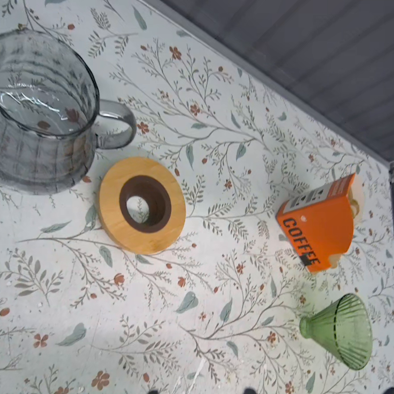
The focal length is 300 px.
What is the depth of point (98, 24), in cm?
35.2
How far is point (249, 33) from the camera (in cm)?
48.0
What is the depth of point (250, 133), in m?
0.476
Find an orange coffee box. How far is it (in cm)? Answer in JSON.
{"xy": [317, 222], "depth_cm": 43.3}
